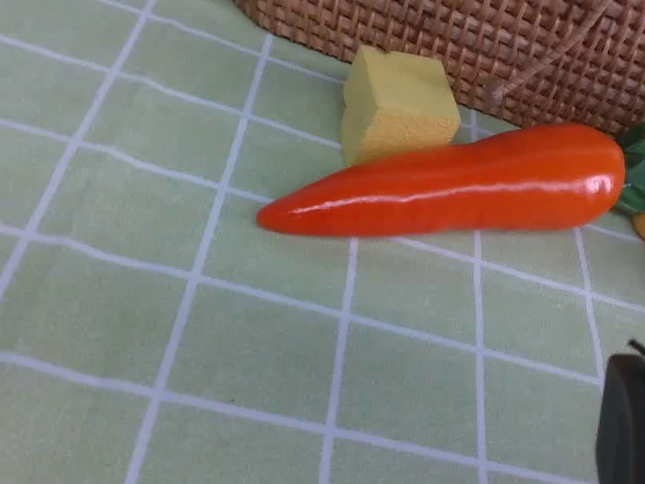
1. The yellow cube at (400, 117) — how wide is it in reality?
4.0 cm
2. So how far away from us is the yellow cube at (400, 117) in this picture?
25.9 cm
